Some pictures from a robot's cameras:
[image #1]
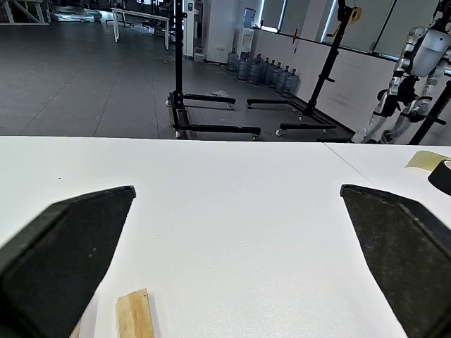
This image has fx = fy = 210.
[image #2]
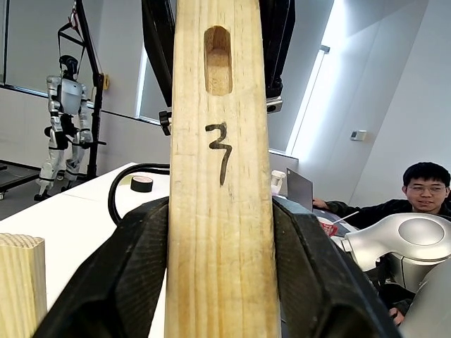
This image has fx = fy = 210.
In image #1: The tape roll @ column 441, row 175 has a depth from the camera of 45.8 centimetres.
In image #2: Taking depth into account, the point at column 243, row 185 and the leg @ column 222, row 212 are 1.3 centimetres apart.
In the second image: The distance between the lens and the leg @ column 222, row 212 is 8.1 centimetres.
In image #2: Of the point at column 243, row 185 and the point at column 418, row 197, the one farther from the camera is the point at column 418, row 197.
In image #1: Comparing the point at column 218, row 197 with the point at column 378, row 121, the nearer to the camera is the point at column 218, row 197.
